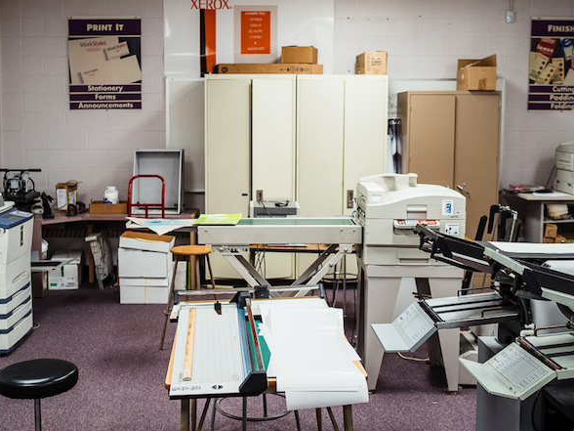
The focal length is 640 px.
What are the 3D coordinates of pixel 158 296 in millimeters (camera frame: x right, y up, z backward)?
(-1113, -702, -5540)

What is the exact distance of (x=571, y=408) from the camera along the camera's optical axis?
2.17m

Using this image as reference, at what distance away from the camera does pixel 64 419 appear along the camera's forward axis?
11.3ft

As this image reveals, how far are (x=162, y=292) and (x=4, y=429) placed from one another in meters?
2.30

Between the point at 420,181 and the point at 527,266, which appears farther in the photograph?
the point at 420,181

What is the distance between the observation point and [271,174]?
580cm

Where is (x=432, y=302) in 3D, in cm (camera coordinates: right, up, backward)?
(58, -35, -259)

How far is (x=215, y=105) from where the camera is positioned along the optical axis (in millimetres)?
5701

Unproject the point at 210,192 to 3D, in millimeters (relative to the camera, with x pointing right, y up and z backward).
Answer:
(-698, 213, -5824)

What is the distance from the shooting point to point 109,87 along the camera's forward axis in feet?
20.6

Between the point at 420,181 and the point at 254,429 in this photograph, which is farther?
the point at 420,181

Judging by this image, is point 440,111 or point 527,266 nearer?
point 527,266

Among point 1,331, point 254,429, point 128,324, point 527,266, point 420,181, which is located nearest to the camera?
point 527,266

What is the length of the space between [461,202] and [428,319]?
147 centimetres

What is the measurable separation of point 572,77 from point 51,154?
5.25 meters

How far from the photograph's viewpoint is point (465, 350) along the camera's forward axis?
4220mm

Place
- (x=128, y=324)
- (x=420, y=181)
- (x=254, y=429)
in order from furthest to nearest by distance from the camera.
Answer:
(x=420, y=181), (x=128, y=324), (x=254, y=429)

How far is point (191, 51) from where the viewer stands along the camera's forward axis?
626cm

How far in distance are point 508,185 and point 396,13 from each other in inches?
80.4

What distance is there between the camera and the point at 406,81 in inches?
248

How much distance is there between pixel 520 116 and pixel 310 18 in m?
2.31

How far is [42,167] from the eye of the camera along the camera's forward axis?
6.35m

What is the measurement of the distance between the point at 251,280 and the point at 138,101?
3.09 meters
